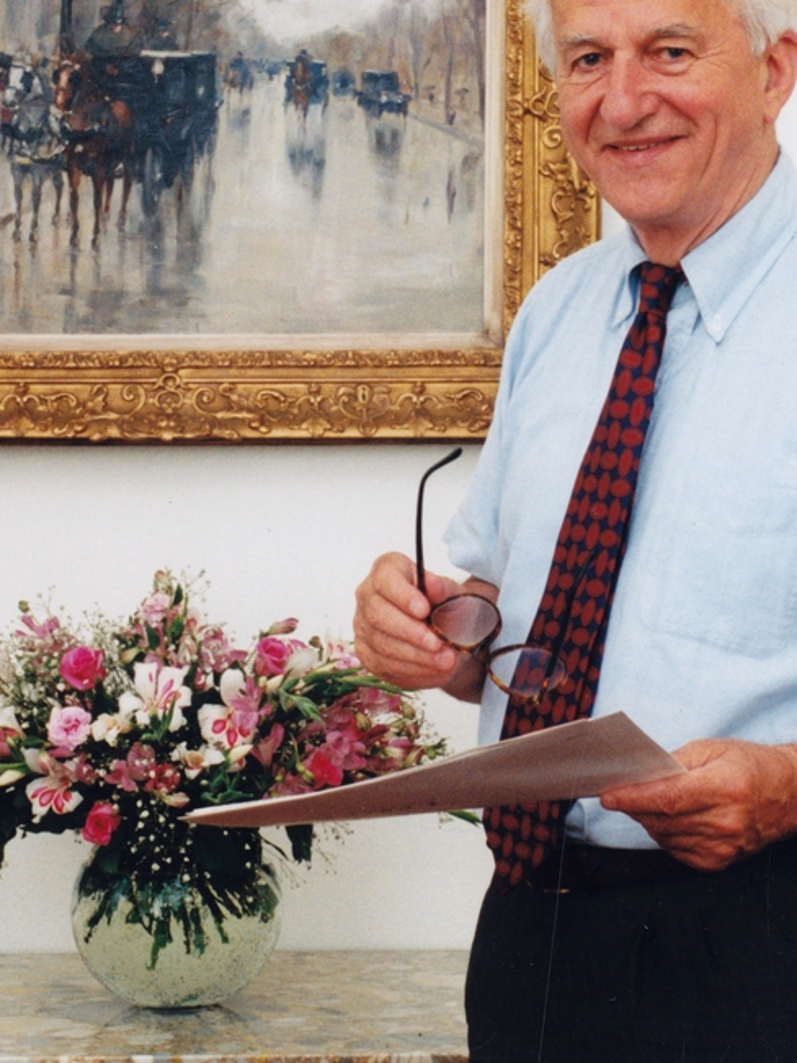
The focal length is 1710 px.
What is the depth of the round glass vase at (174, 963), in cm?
218.8
